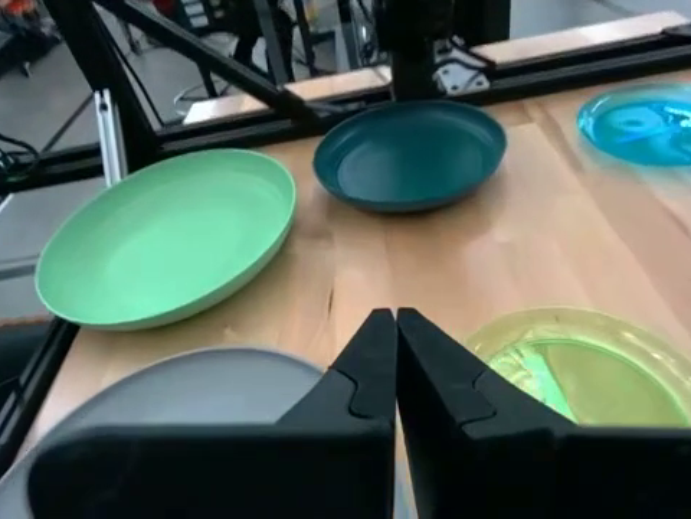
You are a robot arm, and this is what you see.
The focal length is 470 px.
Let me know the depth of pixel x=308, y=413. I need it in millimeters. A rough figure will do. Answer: 62 millimetres
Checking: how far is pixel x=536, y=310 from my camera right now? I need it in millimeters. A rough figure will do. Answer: 337 millimetres
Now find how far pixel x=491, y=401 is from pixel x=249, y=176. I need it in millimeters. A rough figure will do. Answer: 481 millimetres
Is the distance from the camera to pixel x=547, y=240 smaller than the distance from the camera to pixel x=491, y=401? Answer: no
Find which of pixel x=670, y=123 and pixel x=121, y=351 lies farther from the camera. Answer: pixel x=670, y=123
